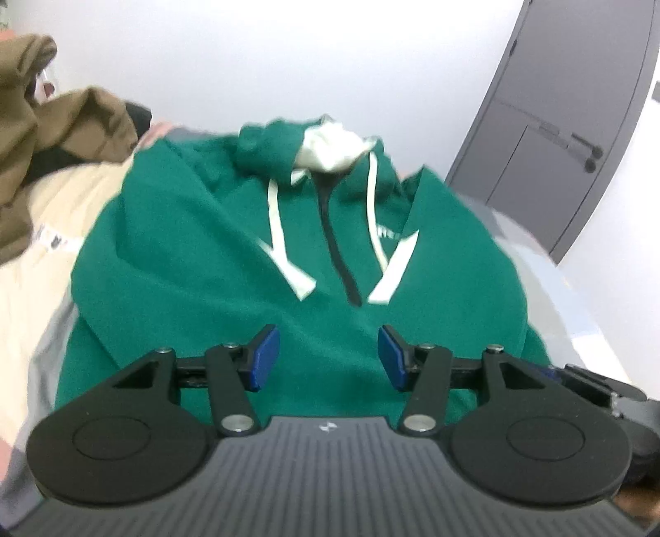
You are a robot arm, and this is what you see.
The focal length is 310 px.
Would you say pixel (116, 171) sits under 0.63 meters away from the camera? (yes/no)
yes

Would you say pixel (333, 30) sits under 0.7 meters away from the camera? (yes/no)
no

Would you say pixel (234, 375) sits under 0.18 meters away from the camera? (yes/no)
yes

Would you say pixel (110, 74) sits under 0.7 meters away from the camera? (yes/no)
no

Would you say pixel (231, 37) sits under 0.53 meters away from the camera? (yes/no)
no

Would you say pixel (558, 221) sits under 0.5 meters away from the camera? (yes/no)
no

